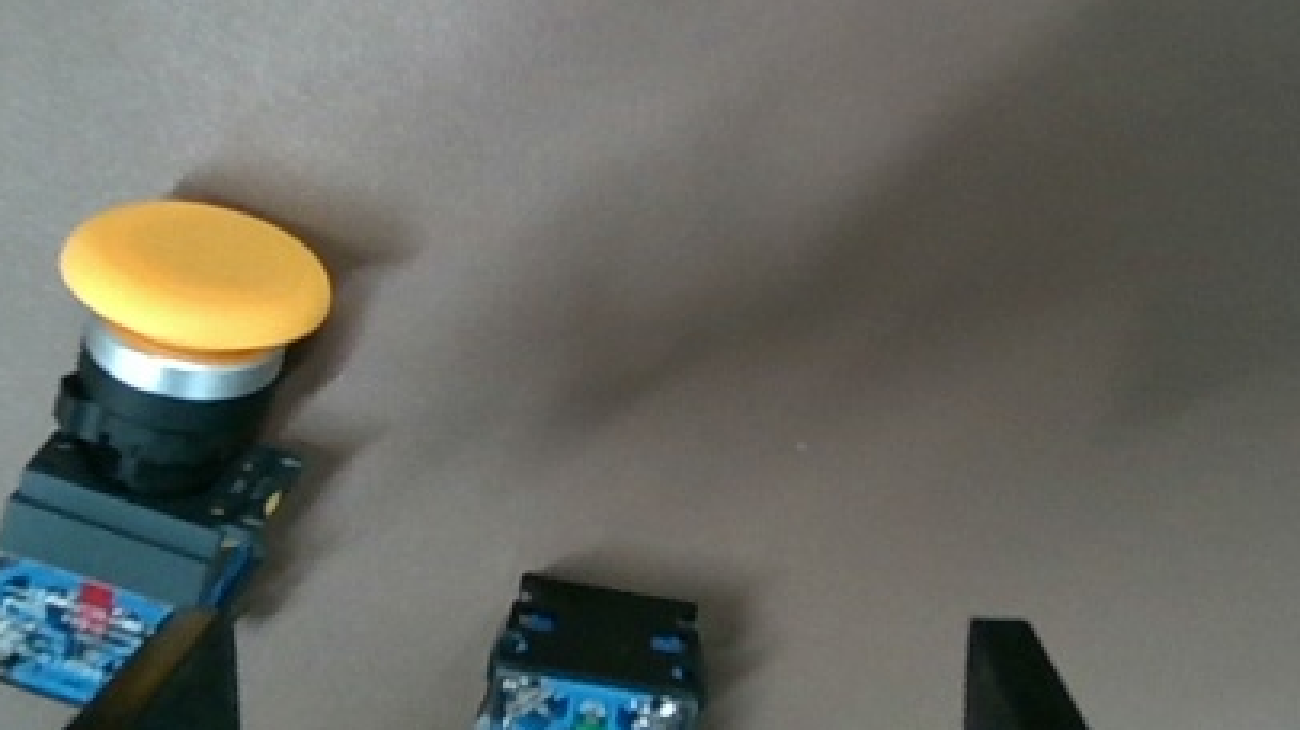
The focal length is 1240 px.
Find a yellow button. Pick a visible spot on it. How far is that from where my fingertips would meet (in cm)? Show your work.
Where the fingertips would meet: pixel (611, 641), depth ≈ 16.4 cm
Yellow button: pixel (196, 280), depth ≈ 18.0 cm
Ahead = object depth - fingertip depth = 18.0 - 16.4 = 1.6 cm
Right of the fingertips ≈ -6.1 cm
Down from the fingertips ≈ -4.7 cm
Straight-line distance = √(ahead² + right² + down²) = √(1.6² + (-6.1)² + (-4.7)²) = 7.9 cm
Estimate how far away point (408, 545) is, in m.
0.22
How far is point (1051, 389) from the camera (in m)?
0.21
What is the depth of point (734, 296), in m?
0.21
